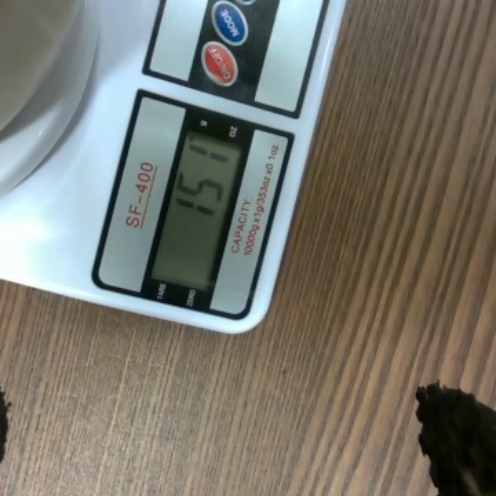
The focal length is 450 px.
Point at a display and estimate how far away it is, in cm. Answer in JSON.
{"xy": [200, 208], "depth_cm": 15.4}
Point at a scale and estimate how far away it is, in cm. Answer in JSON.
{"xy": [163, 128], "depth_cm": 15.1}
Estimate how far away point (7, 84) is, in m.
0.09
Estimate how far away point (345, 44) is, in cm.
17.0
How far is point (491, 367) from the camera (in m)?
0.17
